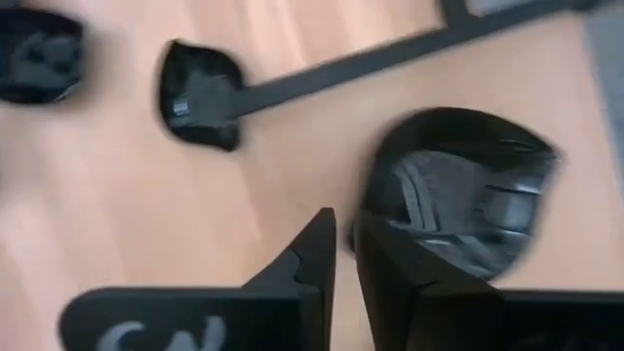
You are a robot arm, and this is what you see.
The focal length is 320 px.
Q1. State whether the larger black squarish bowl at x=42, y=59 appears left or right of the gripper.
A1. Left.

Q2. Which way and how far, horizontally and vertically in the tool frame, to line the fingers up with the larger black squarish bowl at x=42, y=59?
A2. Left by 0.247 metres, up by 0.054 metres.

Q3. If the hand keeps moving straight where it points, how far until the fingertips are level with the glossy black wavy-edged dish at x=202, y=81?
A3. 0.200 metres.

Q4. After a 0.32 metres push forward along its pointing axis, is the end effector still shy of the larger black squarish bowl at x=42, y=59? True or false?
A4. False.

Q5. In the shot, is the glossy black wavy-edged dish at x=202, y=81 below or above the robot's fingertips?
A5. Above.

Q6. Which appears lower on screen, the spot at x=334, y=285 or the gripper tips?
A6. The spot at x=334, y=285.

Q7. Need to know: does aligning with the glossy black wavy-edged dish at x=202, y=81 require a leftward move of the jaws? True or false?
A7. True.

